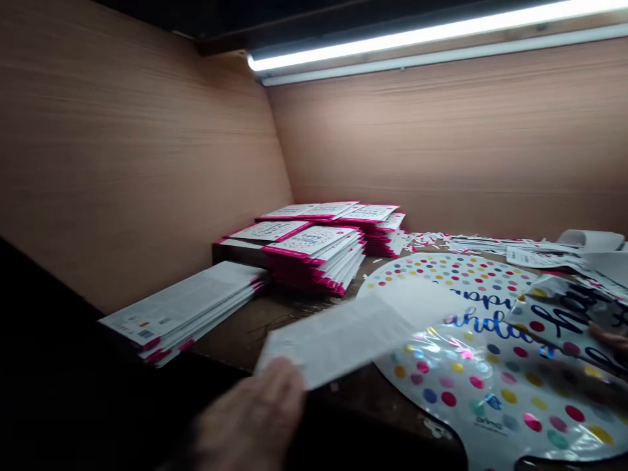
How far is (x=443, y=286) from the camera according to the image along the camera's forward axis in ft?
1.31

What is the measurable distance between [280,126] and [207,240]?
1.638 feet

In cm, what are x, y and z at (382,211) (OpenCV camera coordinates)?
(19.6, -9.1, 56.1)

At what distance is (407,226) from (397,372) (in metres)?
0.54

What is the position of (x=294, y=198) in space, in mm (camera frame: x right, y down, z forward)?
(-67, -189, 820)

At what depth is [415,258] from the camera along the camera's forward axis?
1.696 feet

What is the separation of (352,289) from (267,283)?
0.19 m

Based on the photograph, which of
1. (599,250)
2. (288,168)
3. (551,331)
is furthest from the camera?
(288,168)

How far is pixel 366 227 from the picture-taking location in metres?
0.52

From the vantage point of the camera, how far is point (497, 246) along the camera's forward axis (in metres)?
0.49

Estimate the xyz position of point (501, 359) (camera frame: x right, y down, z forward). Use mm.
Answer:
(264, 238, 243)

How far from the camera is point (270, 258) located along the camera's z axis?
0.48 meters

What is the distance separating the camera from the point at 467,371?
0.795 feet

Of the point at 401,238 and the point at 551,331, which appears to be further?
the point at 401,238

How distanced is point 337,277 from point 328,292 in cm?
4.4

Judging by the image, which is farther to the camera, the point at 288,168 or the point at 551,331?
the point at 288,168

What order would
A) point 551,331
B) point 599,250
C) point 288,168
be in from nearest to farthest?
point 551,331, point 599,250, point 288,168

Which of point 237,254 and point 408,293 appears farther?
point 237,254

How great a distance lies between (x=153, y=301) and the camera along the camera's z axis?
45.7 cm

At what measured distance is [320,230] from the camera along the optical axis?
1.719 feet

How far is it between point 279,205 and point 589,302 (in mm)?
790

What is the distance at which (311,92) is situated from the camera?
1.912 feet

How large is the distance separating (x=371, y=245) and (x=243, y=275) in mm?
319
